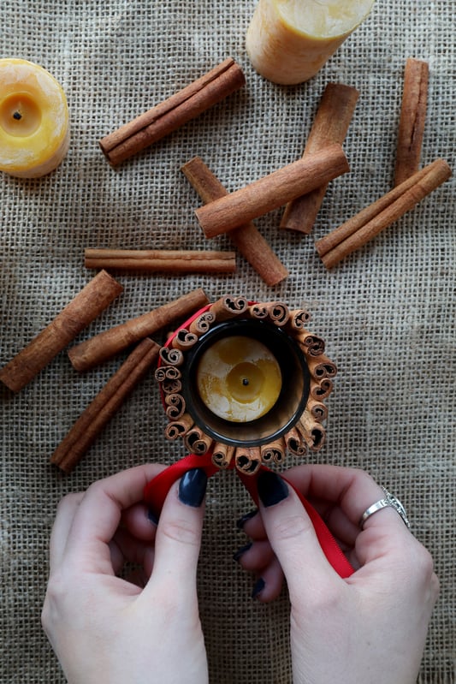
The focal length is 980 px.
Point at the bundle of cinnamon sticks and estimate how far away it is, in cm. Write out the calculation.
Pixel: (268, 451)
Edges: (160, 384), (331, 388)
Size in the image = √((331 − 160)² + (388 − 384)²) = 171 px
Physical size ≈ 7.6 cm
Distance = focal length × physical size / size in the image = 980 × 7.6 / 171 = 43.6 cm
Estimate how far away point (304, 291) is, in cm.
56.2
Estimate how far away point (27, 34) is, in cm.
55.4
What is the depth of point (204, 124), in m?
0.56
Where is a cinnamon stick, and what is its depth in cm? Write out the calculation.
Pixel: (272, 191)
Edges: (202, 225), (344, 155)
Size in the image = √((344 − 202)² + (225 − 155)²) = 158 px
Physical size ≈ 8.7 cm
Distance = focal length × physical size / size in the image = 980 × 8.7 / 158 = 54.0 cm
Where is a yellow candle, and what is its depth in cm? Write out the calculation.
Pixel: (239, 378)
Edges: (217, 340), (260, 417)
Size in the image = √((260 − 217)² + (417 − 340)²) = 88 px
Physical size ≈ 4.3 cm
Distance = focal length × physical size / size in the image = 980 × 4.3 / 88 = 47.9 cm
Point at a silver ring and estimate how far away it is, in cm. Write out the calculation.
Pixel: (383, 505)
Edges: (363, 513), (403, 506)
Size in the image = √((403 − 363)² + (513 − 506)²) = 41 px
Physical size ≈ 2.1 cm
Distance = focal length × physical size / size in the image = 980 × 2.1 / 41 = 50.2 cm
